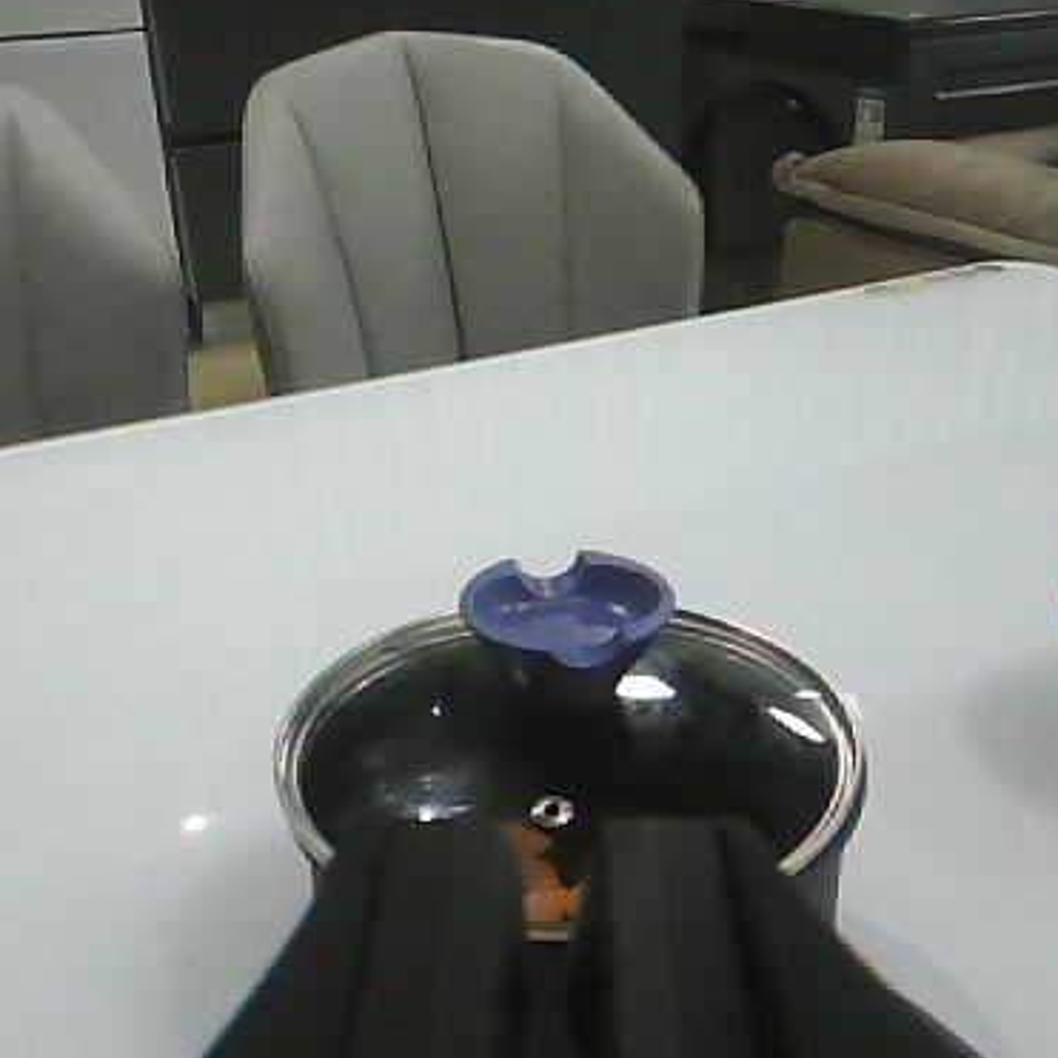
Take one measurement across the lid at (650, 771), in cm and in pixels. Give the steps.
Real size ~ 16.9 cm
Edge pixels: (277, 777), (862, 769)
Apparent size = sqrt((862 - 277)**2 + (777 - 769)**2) = 585 px
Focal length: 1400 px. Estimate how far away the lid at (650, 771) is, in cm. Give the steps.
Distance = focal length * real size / apparent size = 1400 * 16.9 / 585 = 40.4 cm
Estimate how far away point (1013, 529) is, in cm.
73.5
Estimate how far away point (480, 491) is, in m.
0.802
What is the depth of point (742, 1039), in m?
0.090
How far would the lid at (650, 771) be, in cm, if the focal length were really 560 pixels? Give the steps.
Distance = focal length * real size / apparent size = 560 * 16.9 / 585 = 16.2 cm
